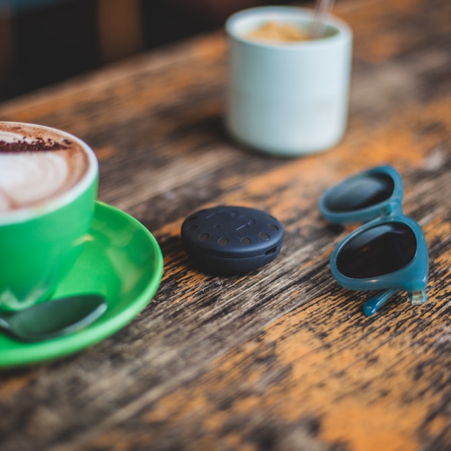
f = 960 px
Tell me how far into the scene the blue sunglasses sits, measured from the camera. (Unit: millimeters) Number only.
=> 546
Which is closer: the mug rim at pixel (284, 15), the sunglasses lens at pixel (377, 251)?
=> sunglasses lens
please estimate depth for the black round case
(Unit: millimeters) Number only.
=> 527
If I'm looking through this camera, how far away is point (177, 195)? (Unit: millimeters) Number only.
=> 617
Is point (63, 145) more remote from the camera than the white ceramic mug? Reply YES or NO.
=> NO
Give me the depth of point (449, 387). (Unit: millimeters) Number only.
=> 469
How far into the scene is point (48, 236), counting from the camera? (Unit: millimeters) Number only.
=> 454
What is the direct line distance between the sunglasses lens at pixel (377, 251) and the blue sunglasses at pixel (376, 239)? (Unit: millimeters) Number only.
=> 8
